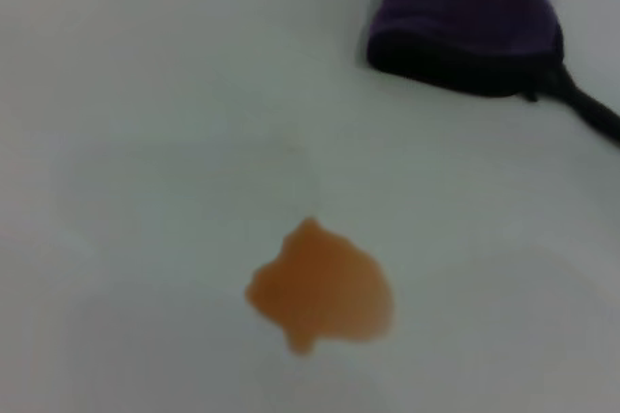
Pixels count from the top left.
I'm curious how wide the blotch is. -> about 1.8 inches
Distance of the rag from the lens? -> about 15.3 inches
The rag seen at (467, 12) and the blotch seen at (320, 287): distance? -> about 6.3 inches
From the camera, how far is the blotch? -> about 12.2 inches
